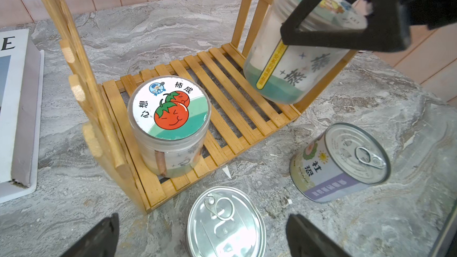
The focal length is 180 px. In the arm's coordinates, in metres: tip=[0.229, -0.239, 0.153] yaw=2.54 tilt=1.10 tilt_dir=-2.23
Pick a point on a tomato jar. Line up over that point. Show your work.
Tomato jar: at (168, 108)
Spot straight below the gripper: (193, 236)
Error right in the image ≈ -0.029 m
Error up in the image ≈ 0.098 m
Image right, in the arm's axes = (cos(yaw), sin(yaw)) = (cos(2.54), sin(2.54)) = (-0.824, 0.566)
Image up, in the arm's axes = (-sin(yaw), cos(yaw)) = (-0.566, -0.824)
Move = error right × image right + error up × image up = -0.029 × (-0.824, 0.566) + 0.098 × (-0.566, -0.824) = (-0.032, -0.097) m
Target = tip + move = (0.229, -0.239) + (-0.032, -0.097) = (0.197, -0.336) m
Distance to move = √((-0.032)² + (-0.097)²) = 0.102 m
Lined up before the move (within 0.02 m)? 0.102 ≥ 0.02, so no
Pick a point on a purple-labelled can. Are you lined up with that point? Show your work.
Purple-labelled can: at (343, 163)
Spot straight below the gripper: (193, 236)
Error right in the image ≈ 0.165 m
Error up in the image ≈ 0.064 m
Image right, in the arm's axes = (cos(yaw), sin(yaw)) = (cos(2.54), sin(2.54)) = (-0.824, 0.566)
Image up, in the arm's axes = (-sin(yaw), cos(yaw)) = (-0.566, -0.824)
Move = error right × image right + error up × image up = 0.165 × (-0.824, 0.566) + 0.064 × (-0.566, -0.824) = (-0.172, 0.041) m
Target = tip + move = (0.229, -0.239) + (-0.172, 0.041) = (0.057, -0.198) m
Distance to move = √((-0.172)² + 0.041²) = 0.177 m
Lined up (within 0.02 m)? 0.177 ≥ 0.02, so no
